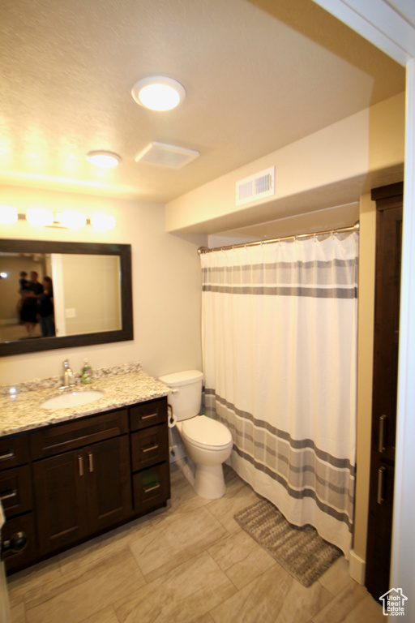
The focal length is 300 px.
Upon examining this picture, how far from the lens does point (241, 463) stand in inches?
101

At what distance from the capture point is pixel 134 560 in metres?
1.86

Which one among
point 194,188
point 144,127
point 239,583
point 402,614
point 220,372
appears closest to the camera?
point 402,614

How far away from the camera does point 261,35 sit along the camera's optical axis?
0.86 m

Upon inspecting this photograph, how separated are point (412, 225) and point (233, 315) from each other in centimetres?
198

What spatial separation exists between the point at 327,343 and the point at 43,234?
2.14m

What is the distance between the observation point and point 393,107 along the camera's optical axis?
3.72 ft

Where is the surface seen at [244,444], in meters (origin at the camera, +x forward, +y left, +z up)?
(2.51, -0.31, -1.12)

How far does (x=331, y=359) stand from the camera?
1.82 metres

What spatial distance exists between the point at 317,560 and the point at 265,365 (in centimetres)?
122

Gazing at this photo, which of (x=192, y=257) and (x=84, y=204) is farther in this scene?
(x=192, y=257)

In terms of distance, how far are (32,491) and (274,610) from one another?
1.48m

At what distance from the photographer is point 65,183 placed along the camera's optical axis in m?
2.12

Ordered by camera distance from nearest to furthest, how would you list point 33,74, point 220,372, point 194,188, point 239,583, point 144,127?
point 33,74, point 144,127, point 239,583, point 194,188, point 220,372

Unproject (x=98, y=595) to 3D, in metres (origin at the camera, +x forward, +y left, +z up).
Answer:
(1.65, 0.60, -1.57)

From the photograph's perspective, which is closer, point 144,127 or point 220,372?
point 144,127

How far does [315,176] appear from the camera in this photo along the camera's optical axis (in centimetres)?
142

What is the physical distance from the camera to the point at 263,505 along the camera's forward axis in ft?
7.52

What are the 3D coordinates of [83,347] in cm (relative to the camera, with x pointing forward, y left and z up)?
(241, 100, -29)

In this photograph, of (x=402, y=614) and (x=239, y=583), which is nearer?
(x=402, y=614)

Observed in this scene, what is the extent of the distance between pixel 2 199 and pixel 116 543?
246 centimetres

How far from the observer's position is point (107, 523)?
1998 millimetres

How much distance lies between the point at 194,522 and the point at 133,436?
0.78 m
